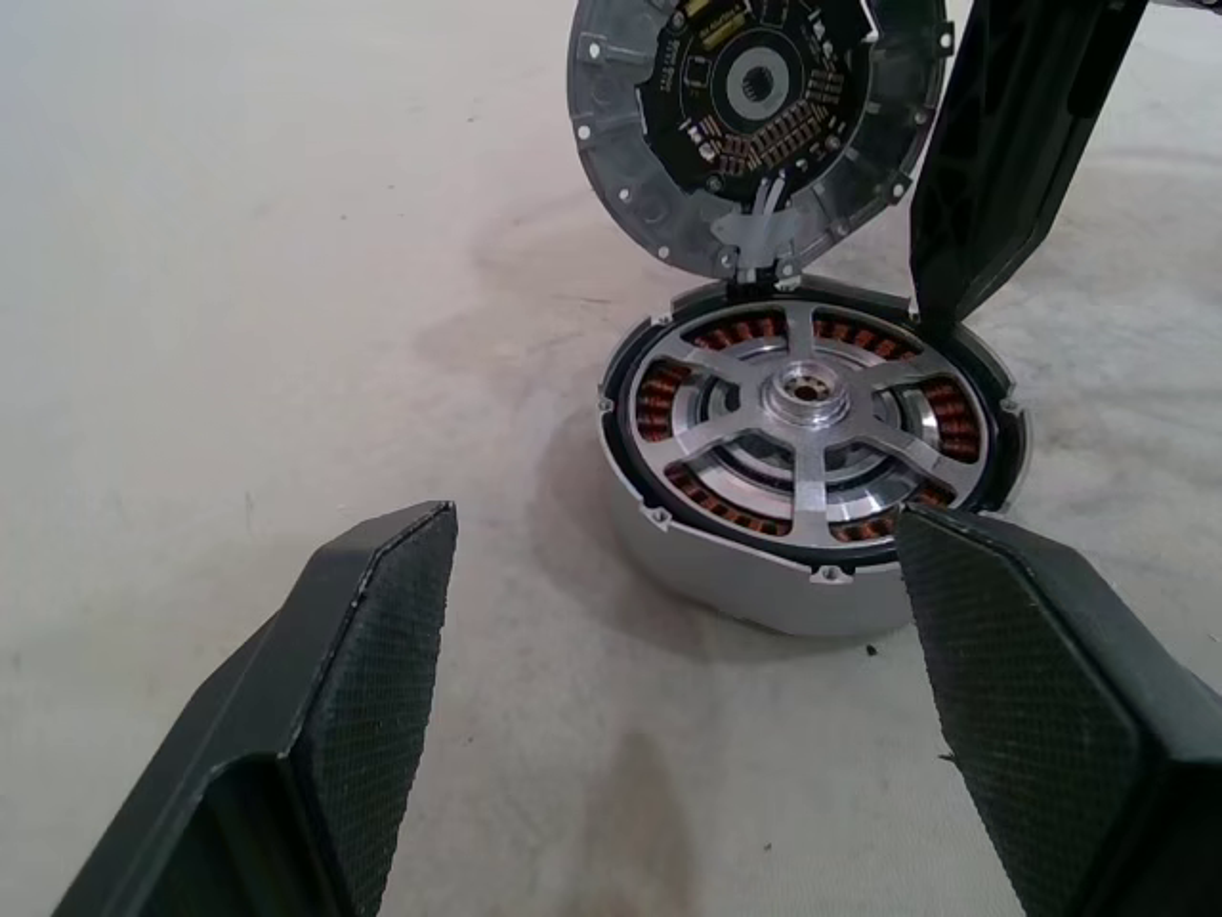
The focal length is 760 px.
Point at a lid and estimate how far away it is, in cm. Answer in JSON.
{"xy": [1037, 65], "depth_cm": 12.1}
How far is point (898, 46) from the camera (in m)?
0.14
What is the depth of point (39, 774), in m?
0.13
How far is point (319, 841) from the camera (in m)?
0.06
